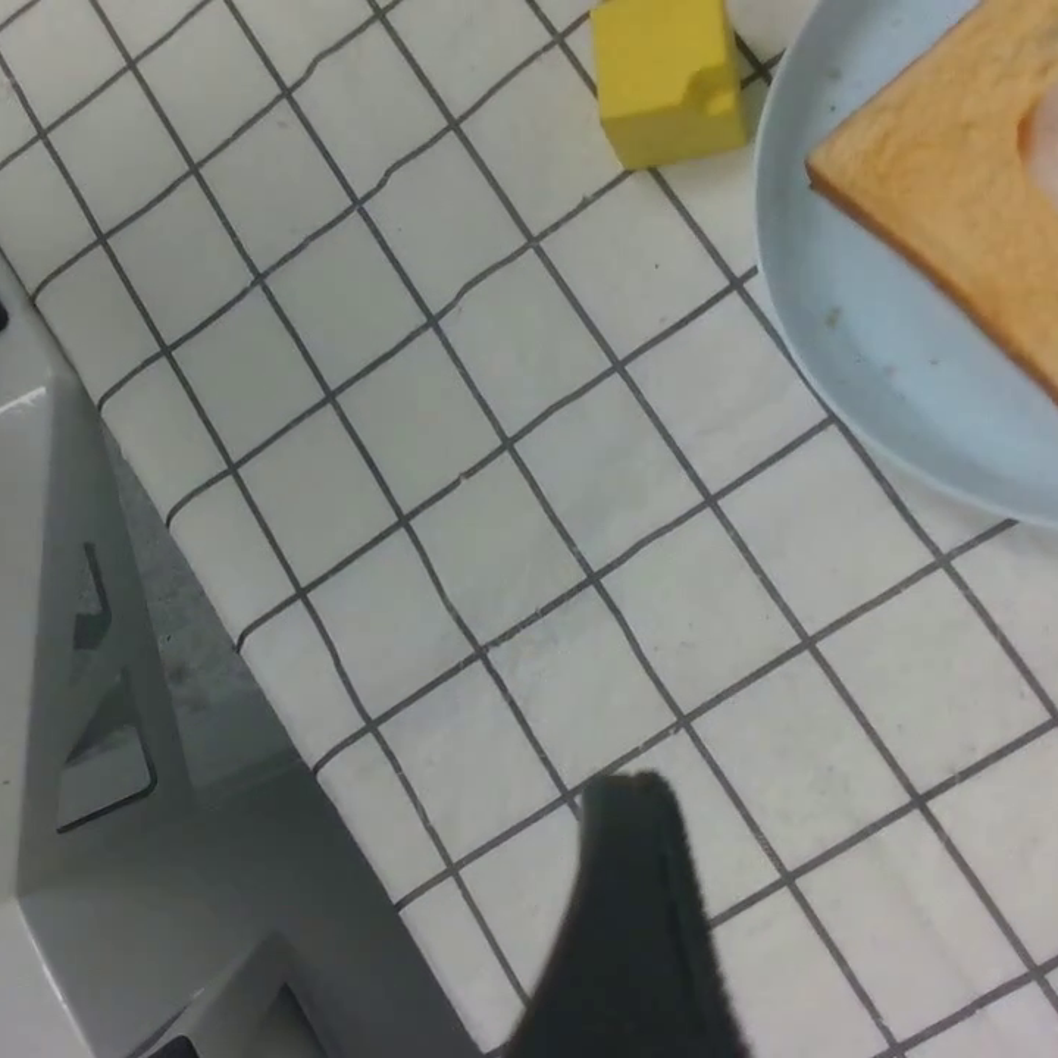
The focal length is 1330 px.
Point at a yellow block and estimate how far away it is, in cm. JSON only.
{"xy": [651, 130], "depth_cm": 38.7}
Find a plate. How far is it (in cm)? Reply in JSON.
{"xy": [905, 369], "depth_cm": 37.0}
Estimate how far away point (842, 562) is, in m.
0.371
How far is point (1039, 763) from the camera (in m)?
0.346
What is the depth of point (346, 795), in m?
0.413
